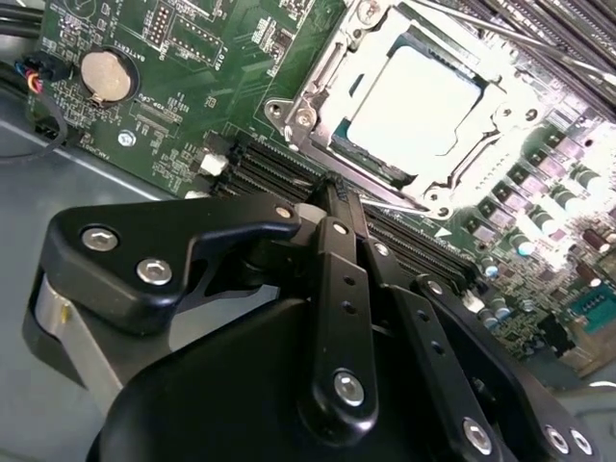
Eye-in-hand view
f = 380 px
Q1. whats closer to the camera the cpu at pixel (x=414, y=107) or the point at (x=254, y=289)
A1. The point at (x=254, y=289)

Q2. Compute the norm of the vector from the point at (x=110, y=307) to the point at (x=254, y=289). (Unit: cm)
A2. Around 4.8 centimeters

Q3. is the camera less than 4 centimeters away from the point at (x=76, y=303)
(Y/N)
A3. N

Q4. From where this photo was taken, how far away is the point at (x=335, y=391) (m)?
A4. Around 0.063 meters

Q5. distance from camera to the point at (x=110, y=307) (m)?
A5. Around 0.070 meters

